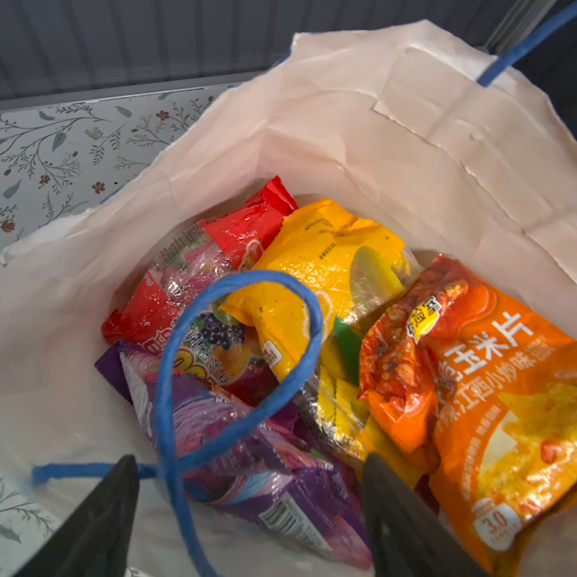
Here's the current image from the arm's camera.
### Hauling the orange packet at pixel [477, 379] over to the purple packet at pixel [266, 482], which side of the orange packet at pixel [477, 379] is the leading side, left or right? Return JSON.
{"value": "left"}

### A curtain drawn sideways across the camera's view hides the orange packet at pixel [477, 379] sooner than the purple packet at pixel [266, 482]. Was it drawn from the left or right? Return JSON.
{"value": "right"}

